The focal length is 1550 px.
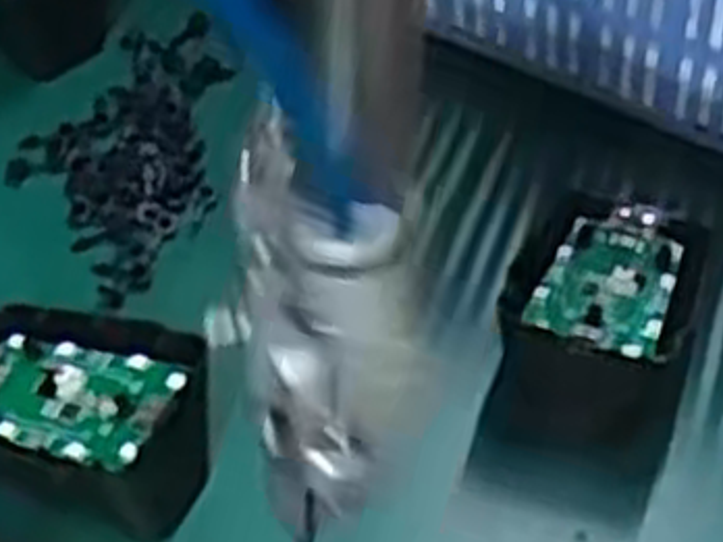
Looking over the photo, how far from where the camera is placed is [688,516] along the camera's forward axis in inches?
15.21

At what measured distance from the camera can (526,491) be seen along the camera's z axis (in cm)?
38.6

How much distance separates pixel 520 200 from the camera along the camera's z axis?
474 millimetres

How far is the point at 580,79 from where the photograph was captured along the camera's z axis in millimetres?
463

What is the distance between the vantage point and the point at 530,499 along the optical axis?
1.262 feet

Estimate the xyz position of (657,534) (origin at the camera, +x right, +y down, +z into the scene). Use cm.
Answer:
(7.2, 6.4, 38.2)

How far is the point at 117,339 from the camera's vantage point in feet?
1.247

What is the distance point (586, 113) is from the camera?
1.535 ft

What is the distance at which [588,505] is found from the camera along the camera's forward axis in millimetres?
384

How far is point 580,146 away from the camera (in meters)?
0.477

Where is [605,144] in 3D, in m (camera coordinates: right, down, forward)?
(0.073, -0.038, 0.471)

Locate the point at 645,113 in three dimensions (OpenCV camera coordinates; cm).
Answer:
(8.2, -4.6, 45.4)
